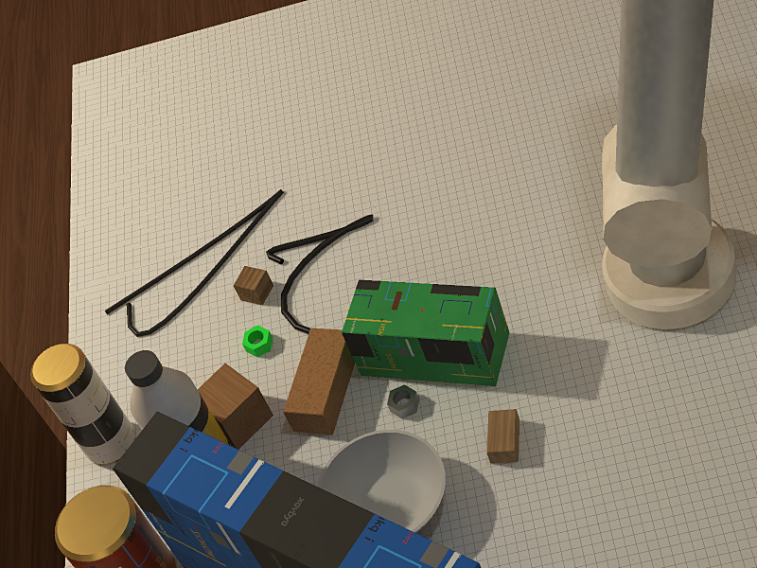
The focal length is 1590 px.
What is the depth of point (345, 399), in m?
1.506
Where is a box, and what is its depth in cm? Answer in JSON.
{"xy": [427, 331], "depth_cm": 143.9}
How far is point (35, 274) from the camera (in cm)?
283.4
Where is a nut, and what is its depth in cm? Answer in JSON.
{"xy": [404, 408], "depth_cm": 146.6}
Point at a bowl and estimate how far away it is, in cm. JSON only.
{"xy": [388, 476], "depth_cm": 143.7}
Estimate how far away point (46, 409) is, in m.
2.634
